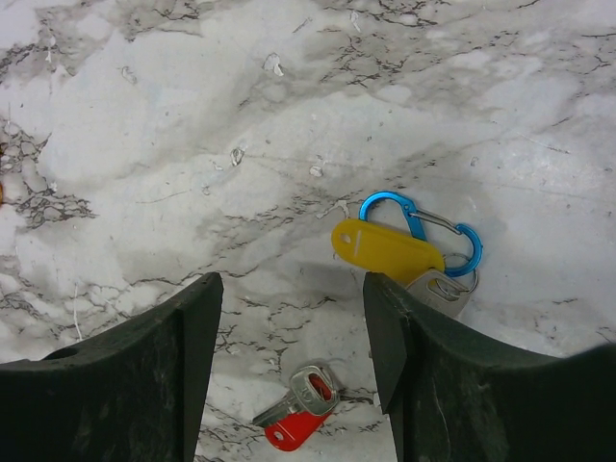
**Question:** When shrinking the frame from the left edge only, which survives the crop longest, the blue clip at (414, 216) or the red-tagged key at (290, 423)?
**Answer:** the blue clip

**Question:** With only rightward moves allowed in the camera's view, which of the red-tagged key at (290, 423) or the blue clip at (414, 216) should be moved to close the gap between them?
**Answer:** the red-tagged key

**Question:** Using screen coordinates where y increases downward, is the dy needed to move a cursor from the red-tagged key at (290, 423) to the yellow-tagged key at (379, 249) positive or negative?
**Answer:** negative

